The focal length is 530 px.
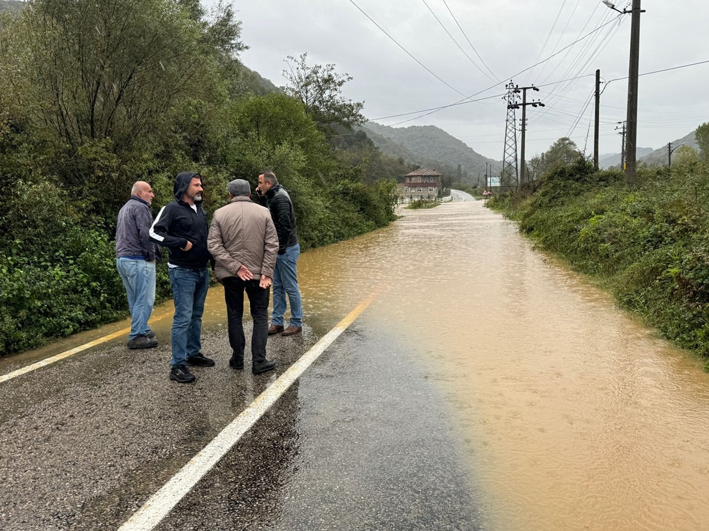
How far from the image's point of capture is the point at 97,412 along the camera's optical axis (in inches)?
169

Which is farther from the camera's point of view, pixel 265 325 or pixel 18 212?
pixel 18 212

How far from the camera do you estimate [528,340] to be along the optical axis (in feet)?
20.8

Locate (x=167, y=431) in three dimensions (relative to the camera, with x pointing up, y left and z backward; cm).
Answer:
(-123, 138, -394)

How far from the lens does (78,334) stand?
686 centimetres

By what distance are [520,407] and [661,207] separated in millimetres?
8721

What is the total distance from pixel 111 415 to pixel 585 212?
14461 mm

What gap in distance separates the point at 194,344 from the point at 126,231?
1.75 meters

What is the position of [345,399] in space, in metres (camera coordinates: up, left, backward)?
(-1.15, 0.08, -4.56)

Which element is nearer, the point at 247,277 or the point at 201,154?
the point at 247,277

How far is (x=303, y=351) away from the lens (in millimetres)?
5967

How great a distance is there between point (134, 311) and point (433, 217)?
112 ft

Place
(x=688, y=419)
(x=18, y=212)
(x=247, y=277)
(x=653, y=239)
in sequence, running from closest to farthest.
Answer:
(x=688, y=419), (x=247, y=277), (x=18, y=212), (x=653, y=239)

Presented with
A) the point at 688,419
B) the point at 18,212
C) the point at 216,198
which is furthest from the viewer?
the point at 216,198

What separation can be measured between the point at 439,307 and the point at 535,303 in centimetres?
160

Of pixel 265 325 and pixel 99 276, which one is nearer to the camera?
pixel 265 325

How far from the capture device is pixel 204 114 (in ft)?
45.0

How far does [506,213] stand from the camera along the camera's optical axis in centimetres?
3866

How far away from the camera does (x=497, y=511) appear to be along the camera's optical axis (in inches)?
117

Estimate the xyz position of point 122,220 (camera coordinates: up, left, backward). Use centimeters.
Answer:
(54, 273, -624)

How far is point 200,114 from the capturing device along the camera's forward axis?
13.6 m

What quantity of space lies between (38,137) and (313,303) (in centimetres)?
579

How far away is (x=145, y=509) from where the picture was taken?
2.97m
